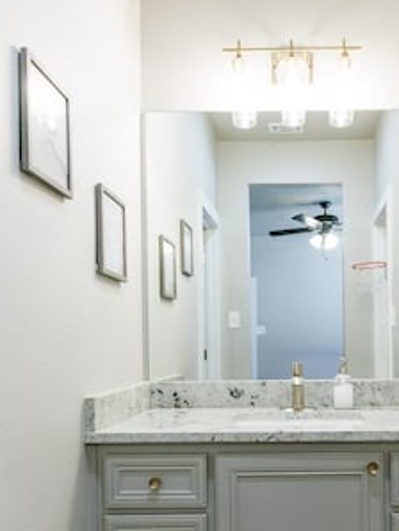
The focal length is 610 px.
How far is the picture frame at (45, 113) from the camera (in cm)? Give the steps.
Endpoints: (22, 47), (70, 198)
True size: about 34.3 cm
Size in pixels = sqrt((70 - 22)^2 + (198 - 47)^2) = 158 px
Depth = focal length * true size / size in pixels = 610 * 34.3 / 158 = 132.4 cm
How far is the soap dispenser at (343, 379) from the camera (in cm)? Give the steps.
Endpoints: (343, 356), (343, 409)
True size: about 19.1 cm
Size in pixels = 409 - 356 = 53 px
Depth = focal length * true size / size in pixels = 610 * 19.1 / 53 = 219.8 cm
